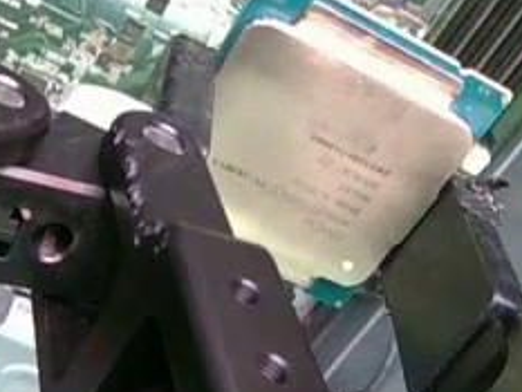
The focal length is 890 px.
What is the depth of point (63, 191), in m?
0.104
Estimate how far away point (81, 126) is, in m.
0.118
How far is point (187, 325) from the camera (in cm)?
8.0
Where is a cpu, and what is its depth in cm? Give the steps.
Position in the image: (337, 151)
Edge pixels: (214, 79), (430, 203)
Span in pixels = √((430 − 214)² + (203 − 79)²) = 249 px
Real span ≈ 4.3 cm
Distance from the camera = focal length × real span ÷ span in pixels = 890 × 4.3 ÷ 249 = 15.4 cm
